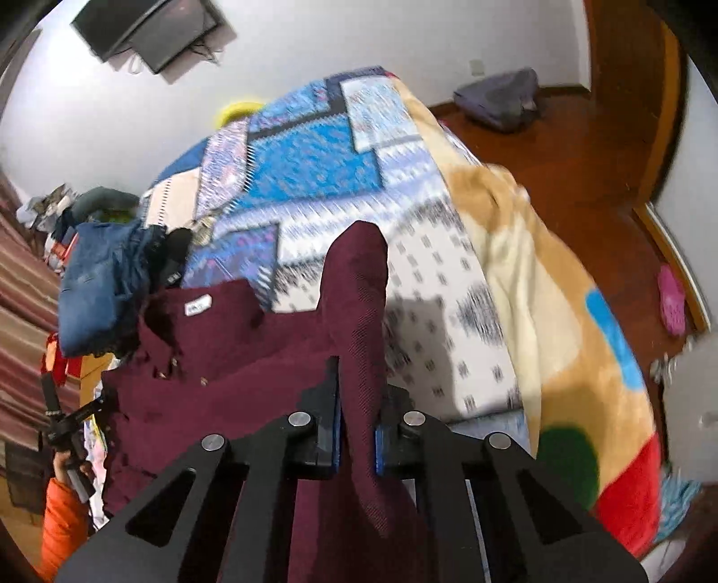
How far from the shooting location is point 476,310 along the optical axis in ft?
0.580

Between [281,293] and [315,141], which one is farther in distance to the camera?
[315,141]

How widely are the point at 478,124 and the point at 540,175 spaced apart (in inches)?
18.15

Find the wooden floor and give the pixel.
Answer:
(583, 148)

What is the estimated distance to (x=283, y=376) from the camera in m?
0.224

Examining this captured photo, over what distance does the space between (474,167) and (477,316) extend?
0.204 metres

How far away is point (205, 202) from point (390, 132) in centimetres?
43.1

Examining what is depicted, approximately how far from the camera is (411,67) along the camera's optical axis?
1009 mm

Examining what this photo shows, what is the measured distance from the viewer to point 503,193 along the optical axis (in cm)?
25.5

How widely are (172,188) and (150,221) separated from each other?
0.104 meters

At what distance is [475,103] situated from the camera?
926 mm

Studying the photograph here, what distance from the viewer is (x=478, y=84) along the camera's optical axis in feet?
3.056

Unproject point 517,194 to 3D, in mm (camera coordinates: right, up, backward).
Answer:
(187, 116, -255)

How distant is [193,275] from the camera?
36.6 centimetres

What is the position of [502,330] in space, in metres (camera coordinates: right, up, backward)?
(0.102, -0.022, -0.166)

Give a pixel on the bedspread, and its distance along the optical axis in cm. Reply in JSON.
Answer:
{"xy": [313, 179], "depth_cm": 43.3}

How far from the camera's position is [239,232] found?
37.2 centimetres

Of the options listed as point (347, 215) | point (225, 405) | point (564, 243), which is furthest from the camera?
point (564, 243)

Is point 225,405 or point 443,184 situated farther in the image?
point 443,184

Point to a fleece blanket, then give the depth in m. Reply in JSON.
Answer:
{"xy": [560, 337], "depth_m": 0.163}
